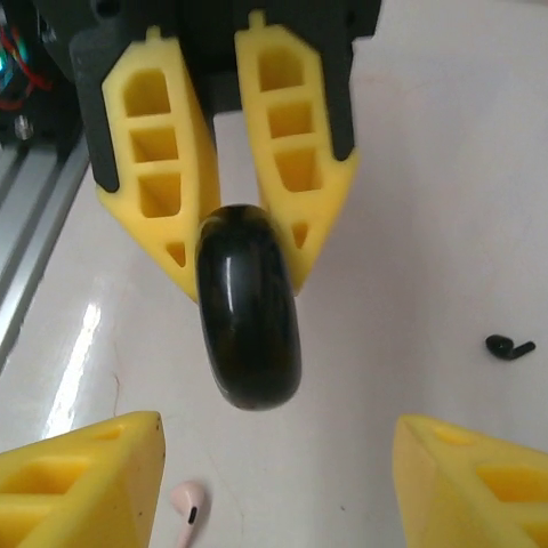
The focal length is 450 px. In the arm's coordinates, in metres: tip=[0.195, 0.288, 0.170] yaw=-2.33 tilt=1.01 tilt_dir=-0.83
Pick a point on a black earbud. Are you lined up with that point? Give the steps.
Black earbud: at (499, 345)
Spot straight below the gripper: (238, 496)
Error right in the image ≈ 0.161 m
Error up in the image ≈ 0.089 m
Image right, in the arm's axes = (cos(yaw), sin(yaw)) = (cos(-2.33), sin(-2.33)) = (-0.688, -0.725)
Image up, in the arm's axes = (-sin(yaw), cos(yaw)) = (0.725, -0.688)
Move = error right × image right + error up × image up = 0.161 × (-0.688, -0.725) + 0.089 × (0.725, -0.688) = (-0.046, -0.178) m
Target = tip + move = (0.195, 0.288) + (-0.046, -0.178) = (0.149, 0.110) m
Distance to move = √((-0.046)² + (-0.178)²) = 0.184 m
Lined up (within 0.02 m)? 0.184 ≥ 0.02, so no
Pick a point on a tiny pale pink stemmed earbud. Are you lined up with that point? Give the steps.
Tiny pale pink stemmed earbud: at (187, 496)
Spot straight below the gripper: (238, 496)
Error right in the image ≈ -0.025 m
Error up in the image ≈ -0.001 m
Image right, in the arm's axes = (cos(yaw), sin(yaw)) = (cos(-2.33), sin(-2.33)) = (-0.688, -0.725)
Image up, in the arm's axes = (-sin(yaw), cos(yaw)) = (0.725, -0.688)
Move = error right × image right + error up × image up = -0.025 × (-0.688, -0.725) + (-0.001) × (0.725, -0.688) = (0.016, 0.019) m
Target = tip + move = (0.195, 0.288) + (0.016, 0.019) = (0.211, 0.307) m
Distance to move = √(0.016² + 0.019²) = 0.025 m
Lined up (within 0.02 m)? 0.025 ≥ 0.02, so no
